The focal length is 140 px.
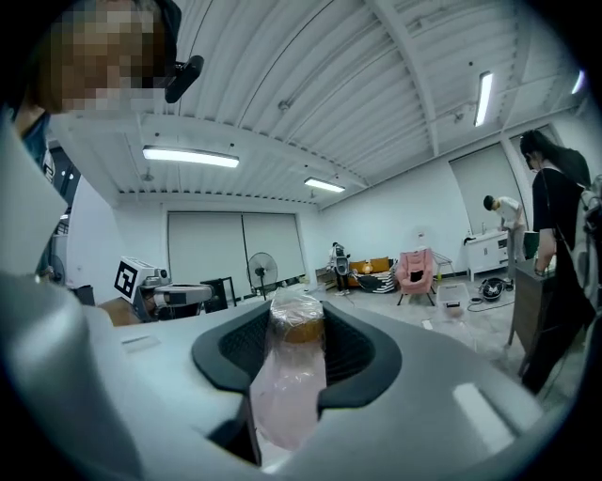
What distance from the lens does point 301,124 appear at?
64.17 inches

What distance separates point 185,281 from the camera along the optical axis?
100.53 inches

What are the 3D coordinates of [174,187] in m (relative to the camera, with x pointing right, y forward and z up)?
(-2.544, 2.248, 1.001)

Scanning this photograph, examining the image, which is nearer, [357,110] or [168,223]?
[357,110]

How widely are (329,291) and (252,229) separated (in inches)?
113.28

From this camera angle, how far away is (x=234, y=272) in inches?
129.11

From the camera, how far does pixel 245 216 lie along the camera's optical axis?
147.70 inches

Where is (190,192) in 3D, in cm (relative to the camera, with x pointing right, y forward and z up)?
(-240.5, 260.4, 98.1)

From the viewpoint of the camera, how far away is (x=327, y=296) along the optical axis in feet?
12.022

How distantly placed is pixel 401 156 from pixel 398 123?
119.0 centimetres

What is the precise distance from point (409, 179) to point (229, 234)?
4.765 meters

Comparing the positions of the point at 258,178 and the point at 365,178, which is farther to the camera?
the point at 365,178

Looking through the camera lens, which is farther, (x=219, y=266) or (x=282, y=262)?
(x=282, y=262)

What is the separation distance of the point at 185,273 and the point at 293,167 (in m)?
3.251

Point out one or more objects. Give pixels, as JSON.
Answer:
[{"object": "container", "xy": [289, 376]}]

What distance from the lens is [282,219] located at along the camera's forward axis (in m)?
4.479

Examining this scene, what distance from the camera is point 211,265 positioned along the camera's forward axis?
2977 mm

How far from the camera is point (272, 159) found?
2.302m
